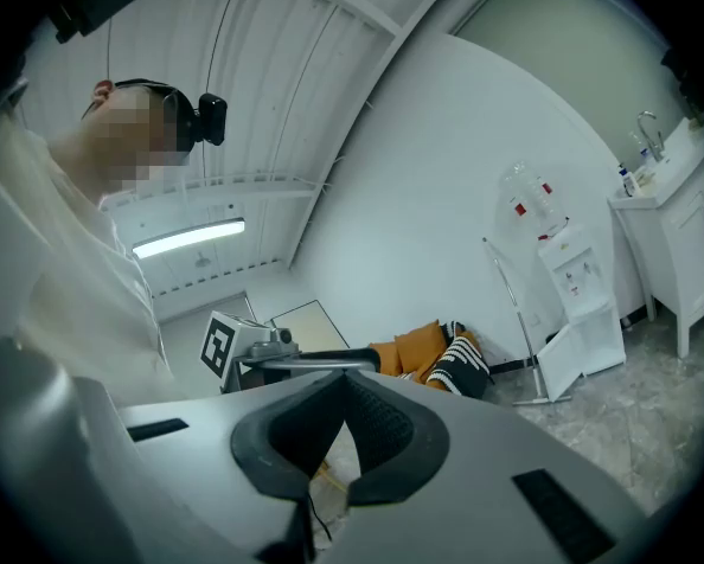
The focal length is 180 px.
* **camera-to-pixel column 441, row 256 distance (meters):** 1.42
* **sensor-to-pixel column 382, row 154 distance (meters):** 1.51
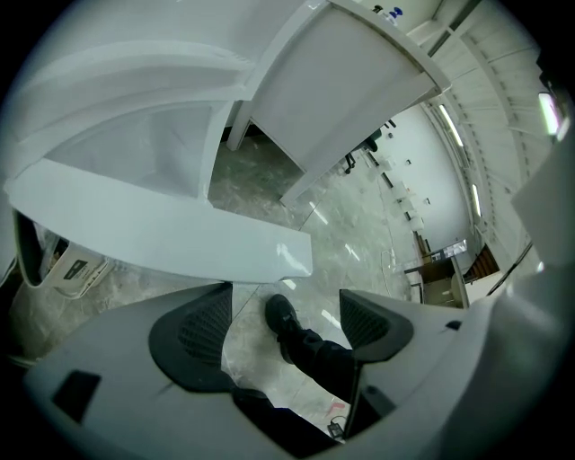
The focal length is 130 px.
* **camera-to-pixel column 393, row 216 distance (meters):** 2.42
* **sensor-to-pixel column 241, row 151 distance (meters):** 0.65
